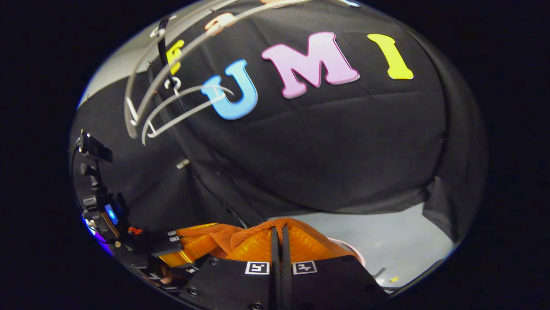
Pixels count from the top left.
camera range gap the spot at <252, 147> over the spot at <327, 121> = 195 mm
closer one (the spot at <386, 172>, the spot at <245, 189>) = The spot at <386, 172>
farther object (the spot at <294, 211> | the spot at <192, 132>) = The spot at <294, 211>
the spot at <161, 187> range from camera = 837 mm
